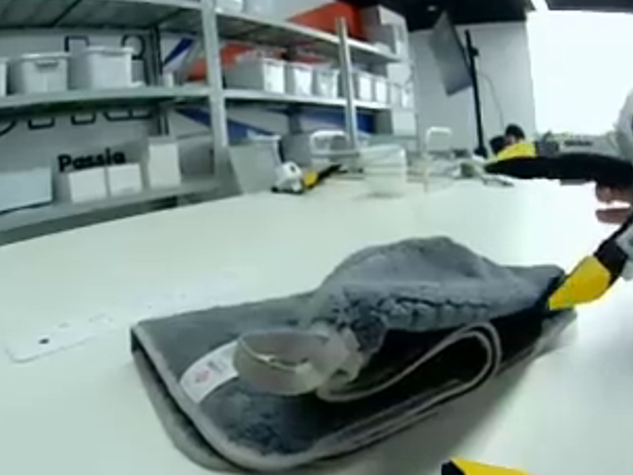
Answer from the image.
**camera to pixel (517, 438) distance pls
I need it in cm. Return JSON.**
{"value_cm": 19.8}

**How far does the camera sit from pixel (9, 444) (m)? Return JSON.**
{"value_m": 0.175}

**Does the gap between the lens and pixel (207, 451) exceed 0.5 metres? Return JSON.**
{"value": false}

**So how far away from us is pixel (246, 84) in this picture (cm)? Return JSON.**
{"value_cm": 295.3}

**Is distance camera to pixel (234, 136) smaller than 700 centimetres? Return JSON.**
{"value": true}

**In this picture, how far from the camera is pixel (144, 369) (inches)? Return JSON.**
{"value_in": 10.8}

